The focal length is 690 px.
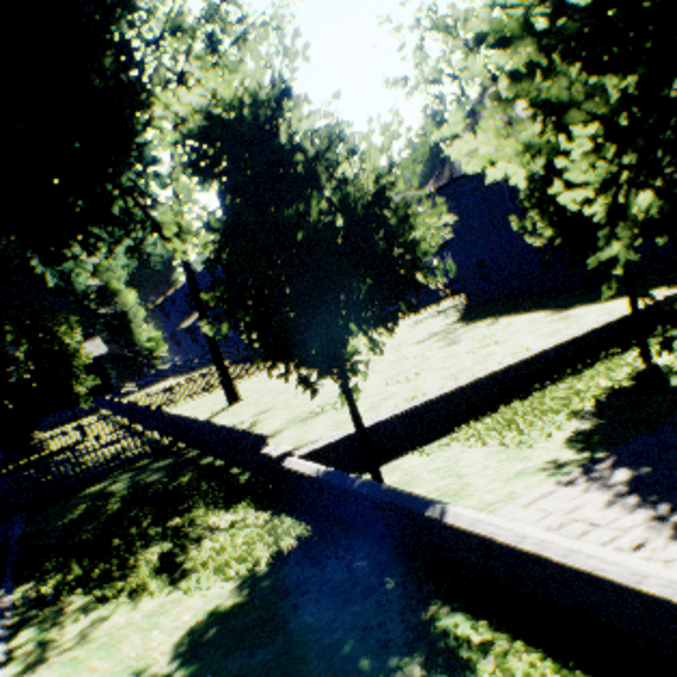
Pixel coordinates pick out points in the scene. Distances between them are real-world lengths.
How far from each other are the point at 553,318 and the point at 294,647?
818 inches

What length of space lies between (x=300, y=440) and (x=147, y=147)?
71.2 feet

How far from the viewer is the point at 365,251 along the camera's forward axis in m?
11.3

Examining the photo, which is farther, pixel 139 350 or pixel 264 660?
pixel 139 350

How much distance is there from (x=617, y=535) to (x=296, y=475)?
6.60 metres

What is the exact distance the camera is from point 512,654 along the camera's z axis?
6183 millimetres

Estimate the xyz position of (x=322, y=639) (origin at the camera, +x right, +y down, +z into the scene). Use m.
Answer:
(-0.19, 3.56, 7.67)

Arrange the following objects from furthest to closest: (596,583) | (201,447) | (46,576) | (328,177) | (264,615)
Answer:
(201,447)
(46,576)
(328,177)
(264,615)
(596,583)

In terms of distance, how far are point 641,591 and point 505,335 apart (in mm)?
20959

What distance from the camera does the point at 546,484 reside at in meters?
10.2

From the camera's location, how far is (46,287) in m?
71.7

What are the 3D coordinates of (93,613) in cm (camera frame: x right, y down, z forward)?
(-408, 462, 1095)

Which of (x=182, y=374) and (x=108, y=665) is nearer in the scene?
(x=108, y=665)

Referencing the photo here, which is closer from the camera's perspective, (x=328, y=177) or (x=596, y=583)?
(x=596, y=583)

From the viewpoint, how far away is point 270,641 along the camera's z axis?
26.3 feet

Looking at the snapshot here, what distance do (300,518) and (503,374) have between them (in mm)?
6368

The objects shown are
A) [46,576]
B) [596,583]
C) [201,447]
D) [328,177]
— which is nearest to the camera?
[596,583]

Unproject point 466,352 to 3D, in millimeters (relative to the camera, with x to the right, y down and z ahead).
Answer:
(4585, 679, 24808)

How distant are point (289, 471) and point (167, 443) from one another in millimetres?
15245

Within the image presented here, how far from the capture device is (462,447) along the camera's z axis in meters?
13.5

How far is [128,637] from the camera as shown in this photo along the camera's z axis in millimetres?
9531

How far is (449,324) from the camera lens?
3535cm

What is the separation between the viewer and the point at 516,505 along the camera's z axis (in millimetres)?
9735
